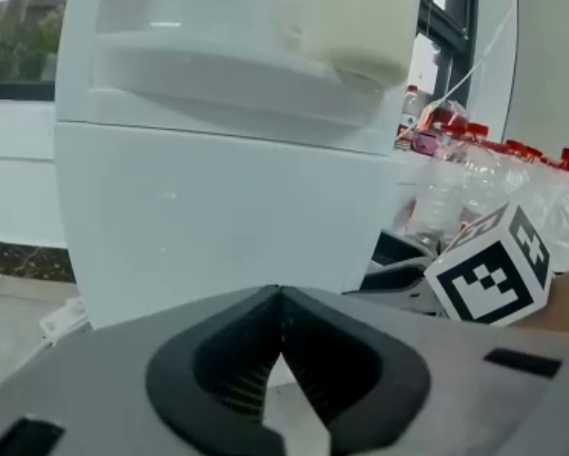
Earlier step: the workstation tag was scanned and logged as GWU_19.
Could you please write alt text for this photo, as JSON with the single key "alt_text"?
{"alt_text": "A black gripper in front of a large white object, with a black-and-white marker cube and clear red-capped bottles on the right."}
I want the one farther from the camera, the spot at pixel (285, 169) or the spot at pixel (156, 334).
The spot at pixel (285, 169).
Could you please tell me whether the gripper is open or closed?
Closed, with fingertips together
How far off is the spot at pixel (318, 84) from whoever took this picture?
0.129m.
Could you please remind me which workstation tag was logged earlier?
GWU_19
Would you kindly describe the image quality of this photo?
The photo is fairly soft and a little hazy, though the main shapes are easy to make out.
Tell me the distance from the viewpoint to the spot at pixel (361, 13).
0.097m.
